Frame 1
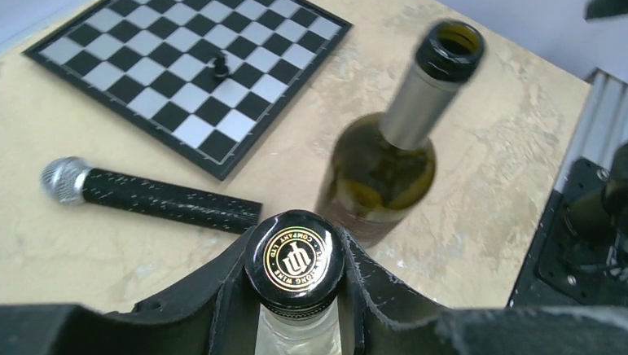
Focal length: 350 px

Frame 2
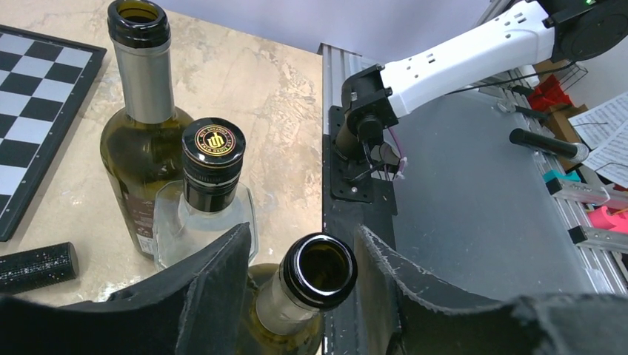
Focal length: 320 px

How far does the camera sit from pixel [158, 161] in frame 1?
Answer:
Approximately 41.9cm.
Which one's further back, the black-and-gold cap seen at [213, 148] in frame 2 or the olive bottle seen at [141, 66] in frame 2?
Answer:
The olive bottle is deeper.
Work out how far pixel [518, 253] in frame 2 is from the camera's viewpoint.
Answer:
55.0cm.
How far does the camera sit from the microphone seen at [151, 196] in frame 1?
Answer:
It's about 36.2cm away.
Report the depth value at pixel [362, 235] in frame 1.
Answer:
27.5cm from the camera.
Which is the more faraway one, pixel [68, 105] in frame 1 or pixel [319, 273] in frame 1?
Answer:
The farther one is pixel [68, 105] in frame 1.
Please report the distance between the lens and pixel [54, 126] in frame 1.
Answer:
About 42.6cm from the camera.
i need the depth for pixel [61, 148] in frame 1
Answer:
41.5cm from the camera.
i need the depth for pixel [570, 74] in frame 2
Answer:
That's 235.6cm.
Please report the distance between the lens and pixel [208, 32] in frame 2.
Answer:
Somewhere near 61.6cm.
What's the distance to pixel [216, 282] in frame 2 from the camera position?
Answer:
Roughly 9.1cm.
